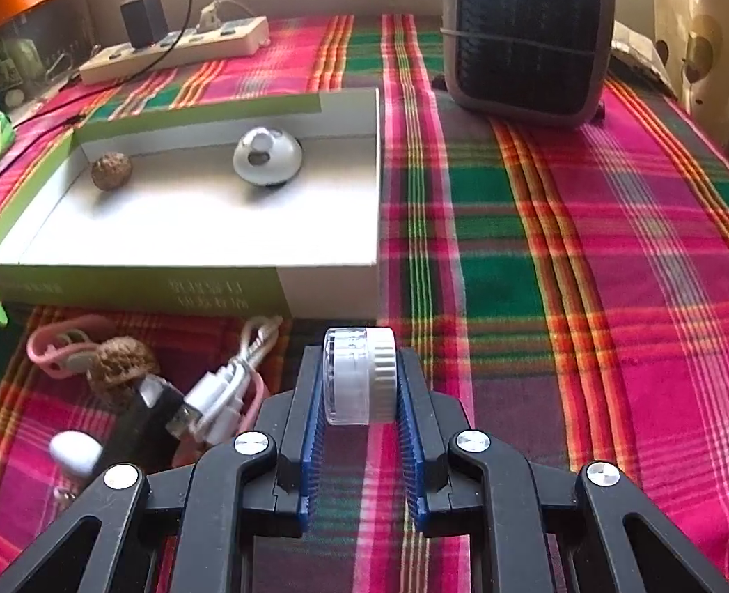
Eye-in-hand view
Where along the depth axis is point (622, 41), counting from the camera, in cm? A rough figure will do. Tell me briefly.
Roughly 32cm from the viewpoint.
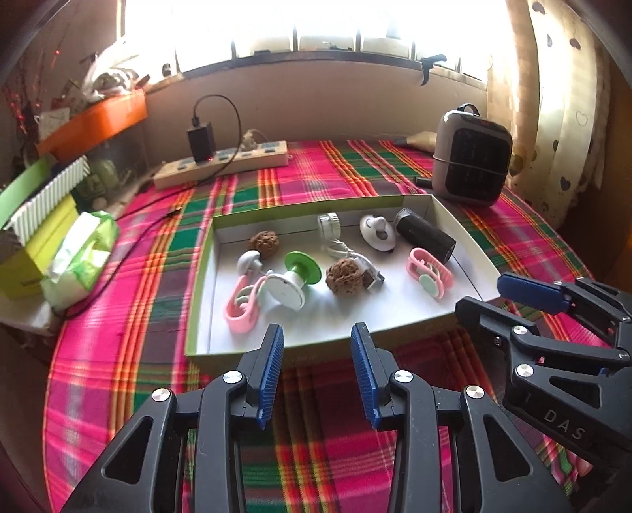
Where along the depth axis is point (431, 151), counting from the camera, in cm? A rough figure will do. Tell me briefly.
Roughly 44cm from the viewpoint.
